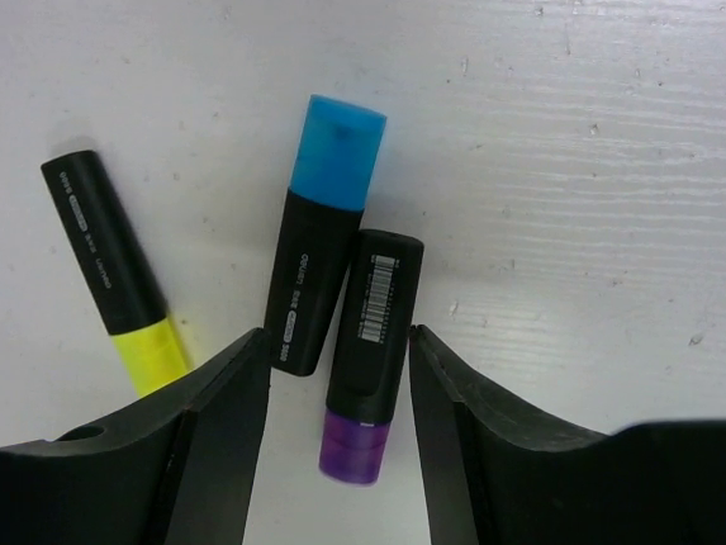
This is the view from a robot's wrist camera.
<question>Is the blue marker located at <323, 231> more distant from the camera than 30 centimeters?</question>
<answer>No.</answer>
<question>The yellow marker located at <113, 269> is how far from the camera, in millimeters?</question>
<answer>194 millimeters.</answer>
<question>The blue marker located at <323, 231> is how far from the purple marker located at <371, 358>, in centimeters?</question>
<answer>4.9 centimeters.</answer>
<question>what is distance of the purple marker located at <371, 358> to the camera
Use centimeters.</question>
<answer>18.0 centimeters.</answer>
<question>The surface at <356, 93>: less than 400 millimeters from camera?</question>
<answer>Yes.</answer>
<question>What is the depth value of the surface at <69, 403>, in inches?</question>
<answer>9.5 inches.</answer>
